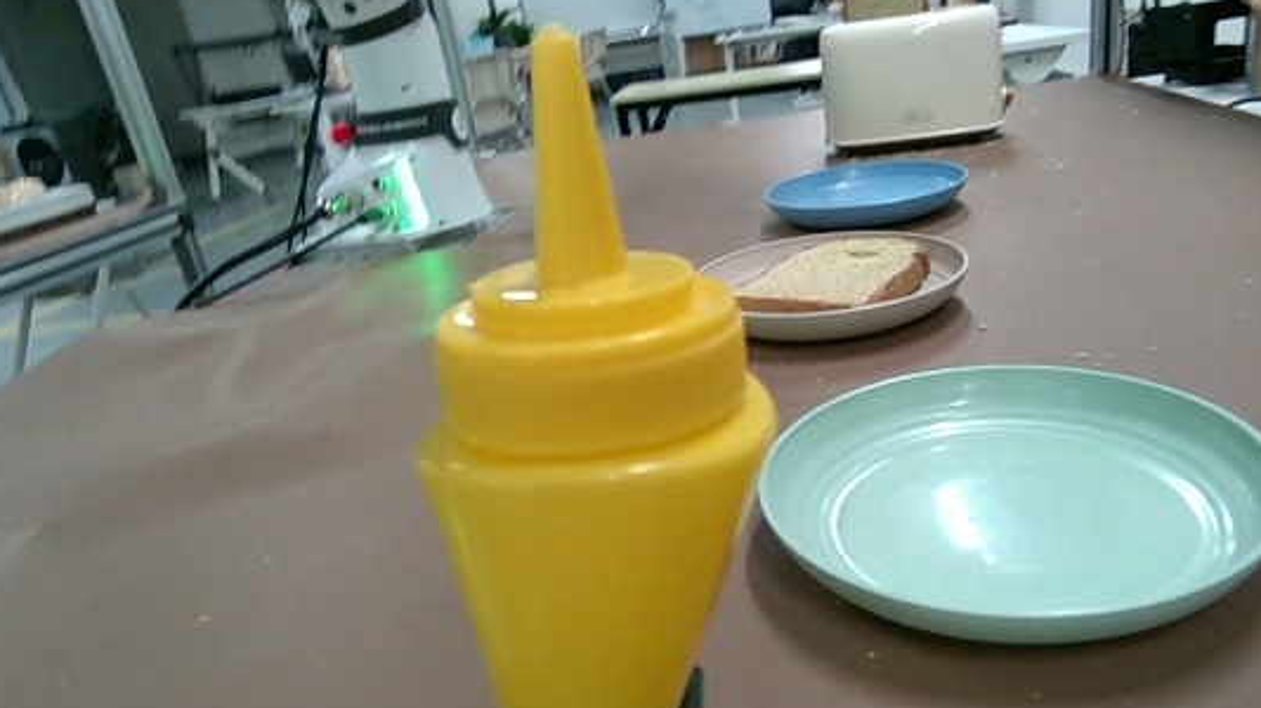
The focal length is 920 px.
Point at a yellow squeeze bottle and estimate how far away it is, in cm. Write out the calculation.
Location: (591, 456)
Endpoints: (424, 452), (733, 540)
Apparent size = √((733 − 424)² + (540 − 452)²) = 321 px
Actual size ≈ 3.8 cm
Distance from the camera = focal length × actual size / apparent size = 920 × 3.8 / 321 = 10.9 cm
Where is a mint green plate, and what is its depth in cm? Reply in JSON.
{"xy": [1011, 503], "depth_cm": 37.5}
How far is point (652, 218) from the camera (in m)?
1.016
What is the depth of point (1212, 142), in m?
0.997
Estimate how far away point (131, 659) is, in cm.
36.6
